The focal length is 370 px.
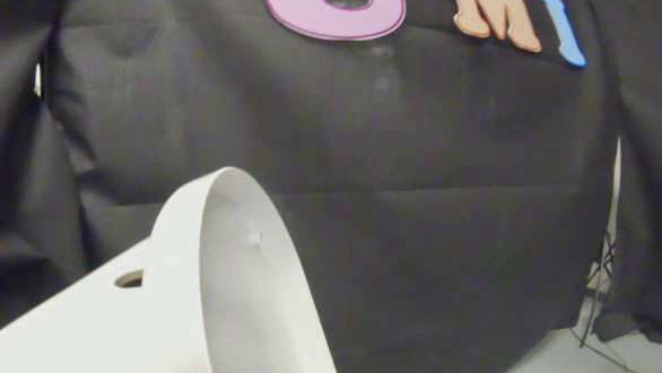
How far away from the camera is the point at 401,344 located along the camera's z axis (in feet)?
2.38

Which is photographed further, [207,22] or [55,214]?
[207,22]

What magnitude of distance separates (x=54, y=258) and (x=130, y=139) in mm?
253

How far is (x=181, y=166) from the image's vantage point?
565 millimetres

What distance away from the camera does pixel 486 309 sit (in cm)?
78.8

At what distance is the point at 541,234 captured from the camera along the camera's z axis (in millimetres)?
817

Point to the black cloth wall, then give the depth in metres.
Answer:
[360, 152], 0.654 metres

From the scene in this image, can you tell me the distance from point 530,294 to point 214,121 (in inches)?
34.49

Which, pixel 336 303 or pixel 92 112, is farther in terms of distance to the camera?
pixel 336 303

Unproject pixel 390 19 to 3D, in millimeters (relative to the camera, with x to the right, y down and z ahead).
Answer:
(133, -367, 643)

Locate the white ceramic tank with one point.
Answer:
(58, 353)

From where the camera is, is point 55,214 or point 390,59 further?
point 390,59

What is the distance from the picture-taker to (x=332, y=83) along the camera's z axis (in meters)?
0.63

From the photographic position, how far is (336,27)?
0.62m

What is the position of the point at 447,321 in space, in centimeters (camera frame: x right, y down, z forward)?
(27.9, 32.6, 75.5)

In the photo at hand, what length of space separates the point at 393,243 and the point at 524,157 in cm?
40.1

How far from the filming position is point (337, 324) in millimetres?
674

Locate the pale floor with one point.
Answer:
(552, 365)

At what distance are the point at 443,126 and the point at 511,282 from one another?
45.1cm

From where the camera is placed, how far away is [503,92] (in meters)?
0.74
